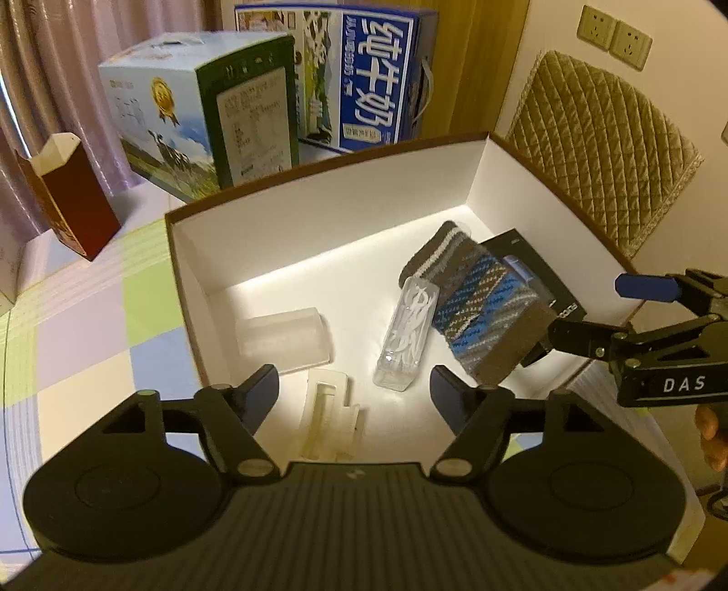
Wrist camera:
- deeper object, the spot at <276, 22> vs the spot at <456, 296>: the spot at <276, 22>
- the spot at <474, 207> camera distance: 16.1 in
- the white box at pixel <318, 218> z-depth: 12.5 in
